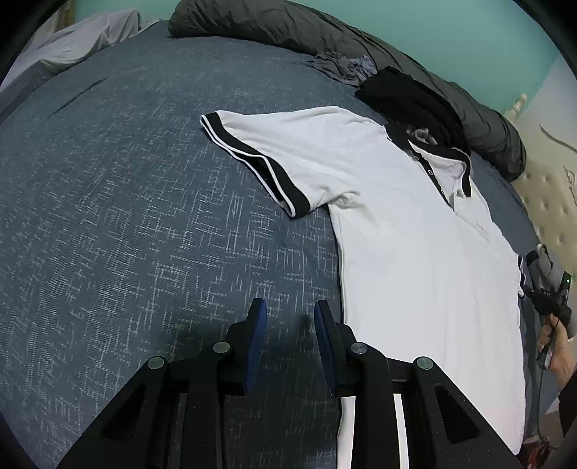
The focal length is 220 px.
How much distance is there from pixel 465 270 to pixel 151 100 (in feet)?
1.58

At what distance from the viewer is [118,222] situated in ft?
0.41

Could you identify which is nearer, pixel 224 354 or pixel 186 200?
pixel 224 354

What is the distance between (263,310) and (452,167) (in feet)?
1.65

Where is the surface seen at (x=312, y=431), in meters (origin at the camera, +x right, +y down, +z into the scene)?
(0.015, 0.120, 0.104)

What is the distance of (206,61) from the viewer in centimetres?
33.5

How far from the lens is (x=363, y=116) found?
0.36m

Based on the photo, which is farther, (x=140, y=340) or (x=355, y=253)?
(x=355, y=253)

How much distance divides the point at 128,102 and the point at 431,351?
0.46m

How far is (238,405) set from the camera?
0.10m

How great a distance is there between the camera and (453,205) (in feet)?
0.96

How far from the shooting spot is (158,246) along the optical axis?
0.426 ft

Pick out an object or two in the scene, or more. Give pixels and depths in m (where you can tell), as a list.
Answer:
- white polo shirt (414, 231): 0.216 m
- black garment (411, 97): 0.367 m
- dark grey rolled duvet (288, 25)
- blue bedspread (126, 216): 0.130 m
- tufted headboard (548, 201)

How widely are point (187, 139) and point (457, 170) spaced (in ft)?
1.70

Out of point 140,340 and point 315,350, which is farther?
point 315,350

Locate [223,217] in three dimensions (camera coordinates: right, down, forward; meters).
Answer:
(-0.048, -0.019, 0.157)

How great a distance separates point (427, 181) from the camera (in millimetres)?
295

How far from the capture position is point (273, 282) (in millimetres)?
146
